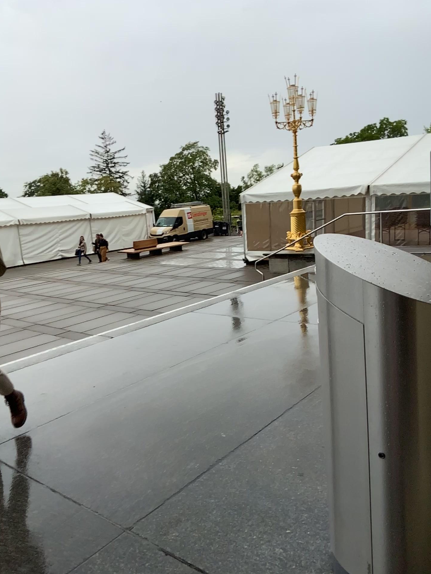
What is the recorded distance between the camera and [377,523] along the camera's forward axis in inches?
61.9

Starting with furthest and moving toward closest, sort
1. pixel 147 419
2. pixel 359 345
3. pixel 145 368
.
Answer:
pixel 145 368
pixel 147 419
pixel 359 345

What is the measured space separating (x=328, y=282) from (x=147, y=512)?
1489 mm

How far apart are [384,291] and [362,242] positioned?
42cm

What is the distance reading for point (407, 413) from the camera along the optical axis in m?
1.47

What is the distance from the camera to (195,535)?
2.11m

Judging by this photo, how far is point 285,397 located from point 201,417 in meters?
0.64

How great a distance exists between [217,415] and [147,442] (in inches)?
21.0

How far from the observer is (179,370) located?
412 cm

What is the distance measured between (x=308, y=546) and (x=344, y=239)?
1269 millimetres

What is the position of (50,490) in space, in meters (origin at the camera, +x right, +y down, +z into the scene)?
(-0.87, 1.08, 2.55)

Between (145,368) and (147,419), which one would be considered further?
(145,368)

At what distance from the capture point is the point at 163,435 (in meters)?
3.04

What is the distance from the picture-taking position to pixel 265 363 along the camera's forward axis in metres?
4.15

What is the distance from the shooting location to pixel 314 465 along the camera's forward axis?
2.56m

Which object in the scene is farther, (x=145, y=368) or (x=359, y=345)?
(x=145, y=368)

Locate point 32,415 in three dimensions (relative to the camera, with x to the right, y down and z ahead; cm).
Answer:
(-129, 91, 340)

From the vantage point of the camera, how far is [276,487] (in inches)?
94.3

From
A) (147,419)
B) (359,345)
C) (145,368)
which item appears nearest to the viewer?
(359,345)

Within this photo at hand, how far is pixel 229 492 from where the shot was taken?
94.3 inches

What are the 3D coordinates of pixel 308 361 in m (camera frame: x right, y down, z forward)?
(0.79, 0.64, 4.12)

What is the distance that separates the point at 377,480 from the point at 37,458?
2120mm
